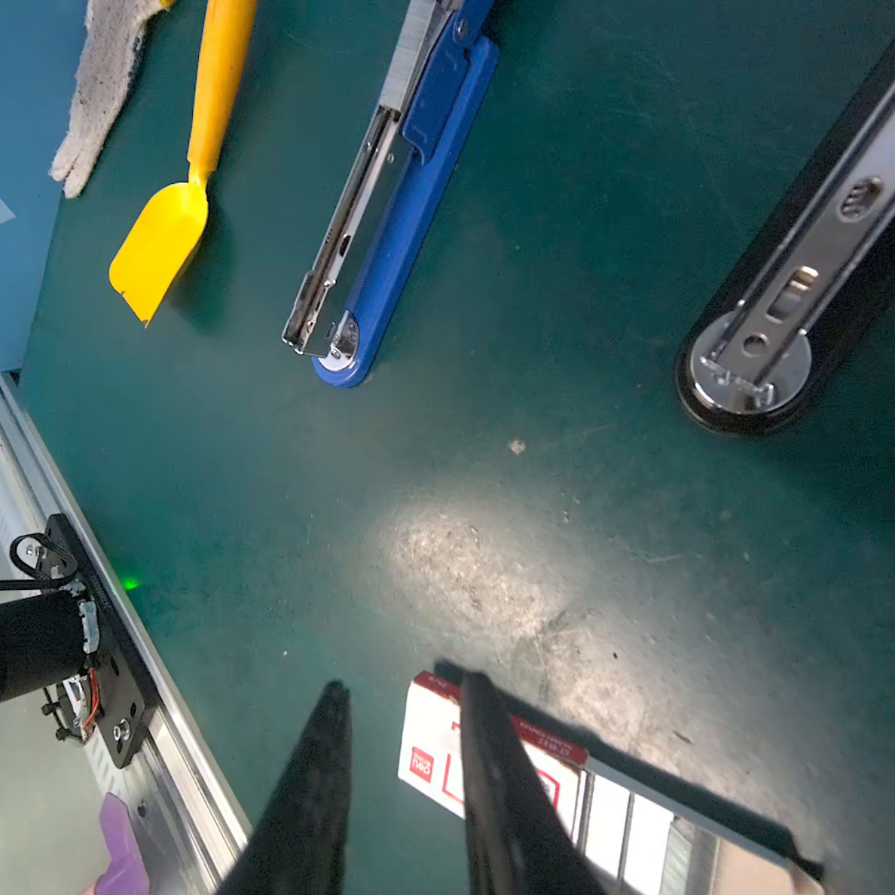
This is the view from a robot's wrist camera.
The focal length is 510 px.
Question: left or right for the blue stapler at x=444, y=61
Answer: Right

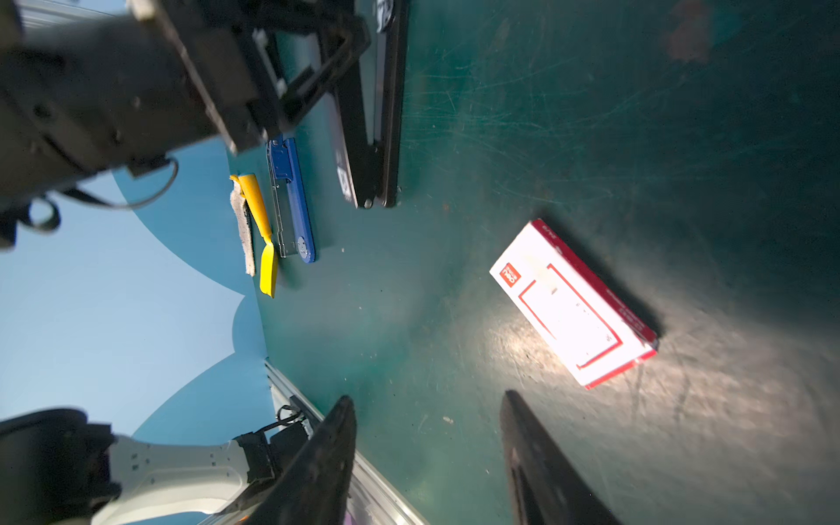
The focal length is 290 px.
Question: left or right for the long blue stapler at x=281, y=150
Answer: Left

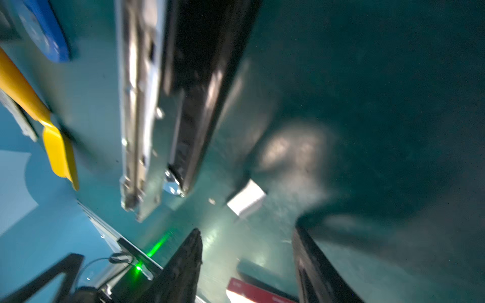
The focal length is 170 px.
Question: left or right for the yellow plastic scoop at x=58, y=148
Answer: Left

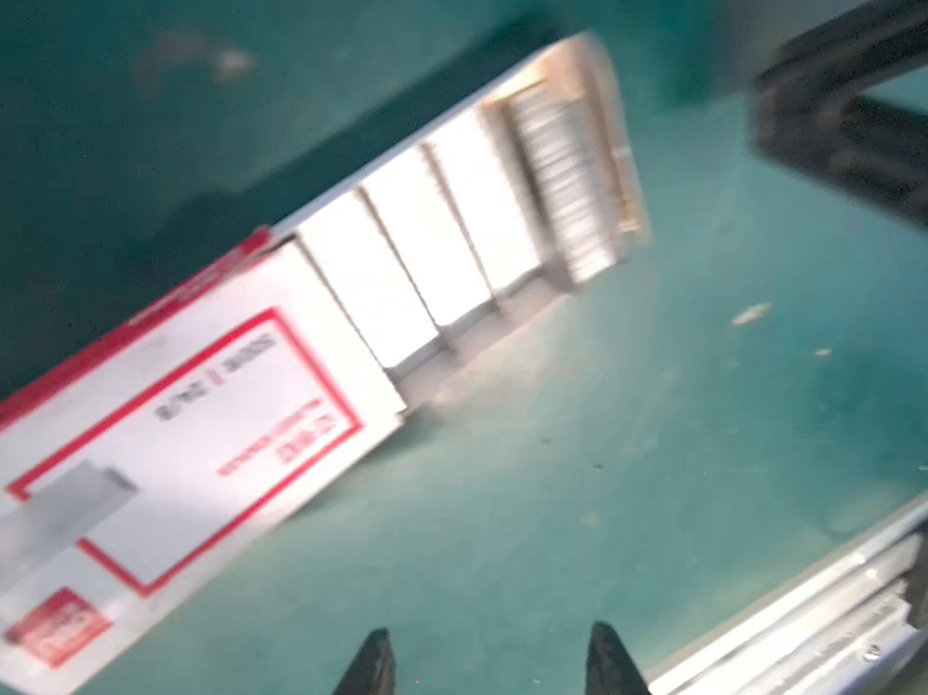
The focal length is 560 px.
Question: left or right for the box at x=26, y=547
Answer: Left

